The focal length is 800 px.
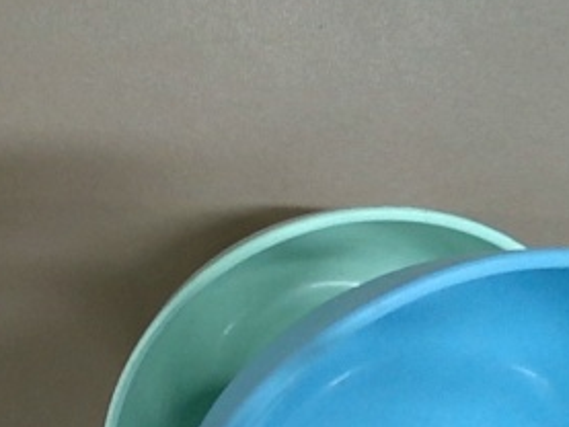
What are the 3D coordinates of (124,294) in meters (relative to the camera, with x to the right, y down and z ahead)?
(-0.049, 0.025, 0.237)

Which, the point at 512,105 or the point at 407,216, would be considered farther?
the point at 512,105

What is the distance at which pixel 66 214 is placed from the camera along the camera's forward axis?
0.751 ft

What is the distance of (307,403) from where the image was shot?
0.152 meters

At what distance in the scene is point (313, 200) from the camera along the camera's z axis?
0.797 feet

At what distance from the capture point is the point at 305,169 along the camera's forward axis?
24.0cm

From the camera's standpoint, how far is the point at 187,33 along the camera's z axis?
226 millimetres

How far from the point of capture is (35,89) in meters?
0.221

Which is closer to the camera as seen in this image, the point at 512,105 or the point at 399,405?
the point at 399,405

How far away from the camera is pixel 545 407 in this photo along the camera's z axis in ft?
0.524

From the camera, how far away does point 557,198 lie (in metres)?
0.259

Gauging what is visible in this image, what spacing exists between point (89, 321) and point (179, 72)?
0.258 feet

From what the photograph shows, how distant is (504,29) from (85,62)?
0.122 m

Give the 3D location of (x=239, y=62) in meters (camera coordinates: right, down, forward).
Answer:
(-0.013, -0.043, 0.230)

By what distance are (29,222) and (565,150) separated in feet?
0.539

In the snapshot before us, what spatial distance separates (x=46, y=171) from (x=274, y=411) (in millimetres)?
112

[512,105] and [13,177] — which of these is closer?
[13,177]
